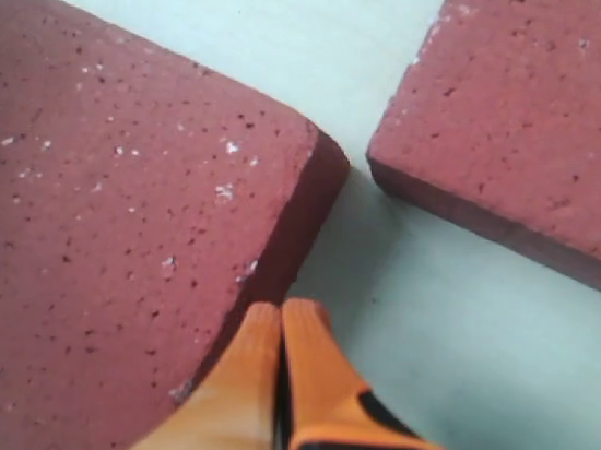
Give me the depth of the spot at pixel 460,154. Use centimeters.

12.4

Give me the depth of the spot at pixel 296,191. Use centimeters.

13.2

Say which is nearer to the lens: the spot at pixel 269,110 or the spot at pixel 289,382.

spot at pixel 289,382

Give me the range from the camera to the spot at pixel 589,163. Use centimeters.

11.8

